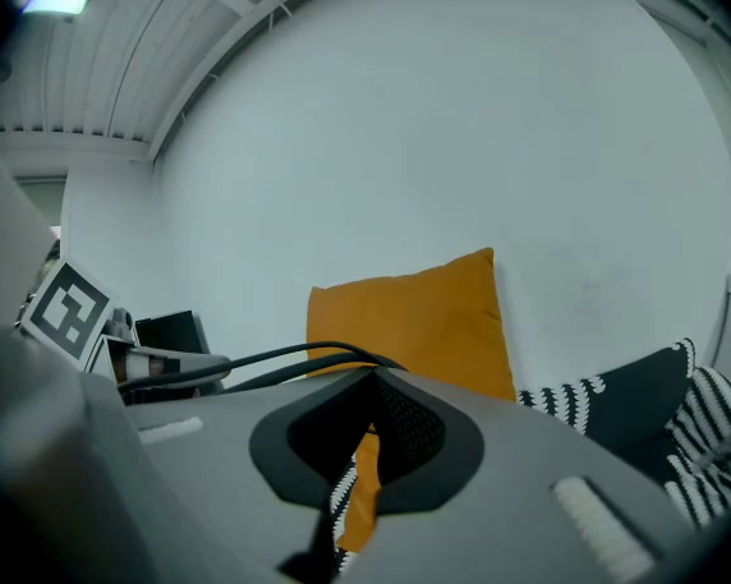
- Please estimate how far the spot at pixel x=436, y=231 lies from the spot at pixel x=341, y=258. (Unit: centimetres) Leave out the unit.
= 28.3
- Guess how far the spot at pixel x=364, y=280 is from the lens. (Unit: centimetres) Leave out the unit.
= 51.5
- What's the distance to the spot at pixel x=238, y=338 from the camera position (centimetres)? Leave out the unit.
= 91.4
